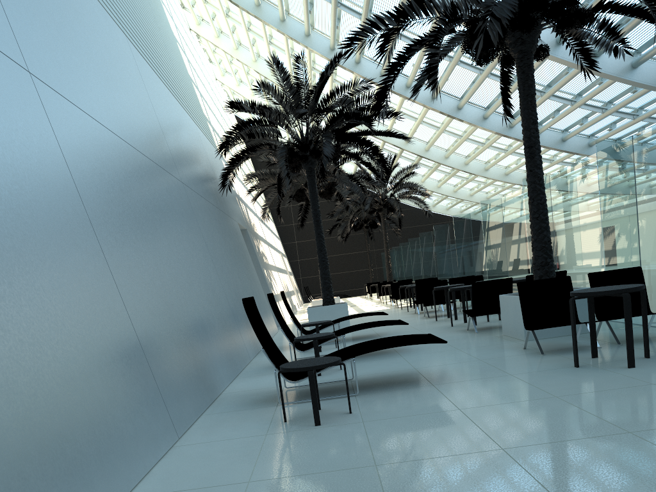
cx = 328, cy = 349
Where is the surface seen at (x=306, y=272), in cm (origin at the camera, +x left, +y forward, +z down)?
(148, 3848, -533)

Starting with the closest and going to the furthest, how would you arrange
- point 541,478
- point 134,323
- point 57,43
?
point 541,478 → point 134,323 → point 57,43

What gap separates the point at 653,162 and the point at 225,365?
20.7 feet

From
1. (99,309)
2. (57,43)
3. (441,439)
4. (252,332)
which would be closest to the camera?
(441,439)

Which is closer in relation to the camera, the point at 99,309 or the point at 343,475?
the point at 343,475

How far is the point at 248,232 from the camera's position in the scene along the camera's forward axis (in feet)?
59.0

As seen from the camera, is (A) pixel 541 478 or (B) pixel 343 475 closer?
(A) pixel 541 478

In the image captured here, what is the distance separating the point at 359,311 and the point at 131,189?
1466 centimetres

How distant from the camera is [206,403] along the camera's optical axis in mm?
6186

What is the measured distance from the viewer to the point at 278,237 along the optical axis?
35.9 meters

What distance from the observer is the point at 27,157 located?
3.97 m

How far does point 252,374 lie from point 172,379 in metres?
2.99

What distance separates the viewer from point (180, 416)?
5189 mm

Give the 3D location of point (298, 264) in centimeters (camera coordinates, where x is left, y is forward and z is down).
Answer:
(201, 3844, -590)

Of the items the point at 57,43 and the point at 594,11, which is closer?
the point at 57,43

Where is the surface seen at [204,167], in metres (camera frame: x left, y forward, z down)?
(2.88, 12.96, -4.23)

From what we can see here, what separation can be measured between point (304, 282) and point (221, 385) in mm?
31838

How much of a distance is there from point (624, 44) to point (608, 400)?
7926 mm

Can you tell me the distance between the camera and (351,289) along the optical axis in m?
38.6

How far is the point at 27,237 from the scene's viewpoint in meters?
3.55

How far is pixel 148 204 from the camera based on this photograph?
267 inches

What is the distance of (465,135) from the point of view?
21.8 m

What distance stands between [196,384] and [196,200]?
212 inches
